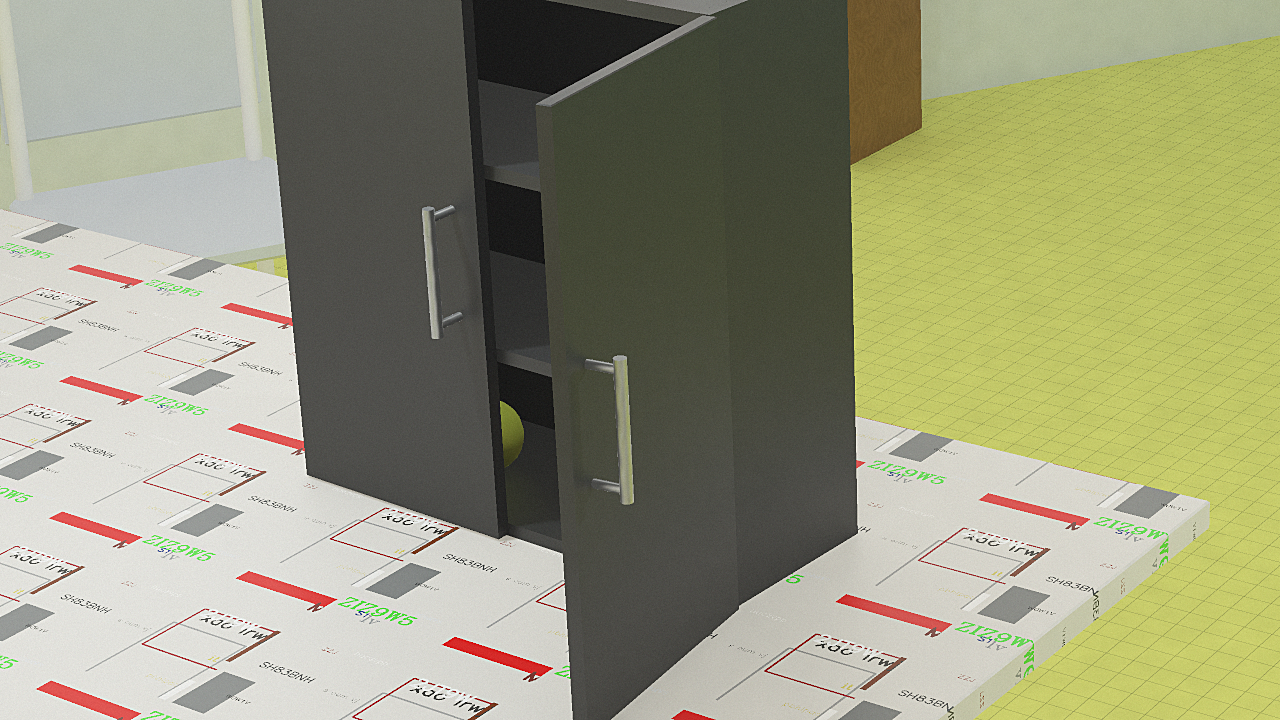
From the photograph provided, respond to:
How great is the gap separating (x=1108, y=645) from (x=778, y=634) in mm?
1736

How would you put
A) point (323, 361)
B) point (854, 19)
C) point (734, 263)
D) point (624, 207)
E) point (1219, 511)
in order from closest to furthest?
point (624, 207) → point (734, 263) → point (323, 361) → point (1219, 511) → point (854, 19)

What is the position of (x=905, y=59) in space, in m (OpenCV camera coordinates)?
(0.550, -0.623, 6.286)

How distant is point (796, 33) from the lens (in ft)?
8.321

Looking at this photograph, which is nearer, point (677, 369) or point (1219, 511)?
point (677, 369)

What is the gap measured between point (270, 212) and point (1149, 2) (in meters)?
2.713

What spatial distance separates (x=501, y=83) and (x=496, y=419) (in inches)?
13.51

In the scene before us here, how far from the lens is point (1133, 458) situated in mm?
4815

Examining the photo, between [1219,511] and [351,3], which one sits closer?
[351,3]

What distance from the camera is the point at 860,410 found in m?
5.040

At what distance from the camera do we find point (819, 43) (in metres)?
2.565

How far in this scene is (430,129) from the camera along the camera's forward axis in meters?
2.673

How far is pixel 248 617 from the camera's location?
105.24 inches

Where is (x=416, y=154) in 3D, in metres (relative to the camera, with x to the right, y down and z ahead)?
(-0.199, -0.183, 2.695)

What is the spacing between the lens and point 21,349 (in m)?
3.290

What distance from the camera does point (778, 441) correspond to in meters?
2.644

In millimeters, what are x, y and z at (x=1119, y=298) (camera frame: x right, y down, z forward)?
(862, -111, 5453)

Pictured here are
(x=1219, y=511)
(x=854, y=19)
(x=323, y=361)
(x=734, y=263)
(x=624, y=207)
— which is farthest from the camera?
(x=854, y=19)

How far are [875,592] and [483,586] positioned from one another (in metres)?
0.349

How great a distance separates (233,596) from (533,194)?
492 mm

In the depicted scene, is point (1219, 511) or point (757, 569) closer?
point (757, 569)

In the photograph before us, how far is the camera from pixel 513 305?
9.278ft

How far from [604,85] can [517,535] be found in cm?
62.5
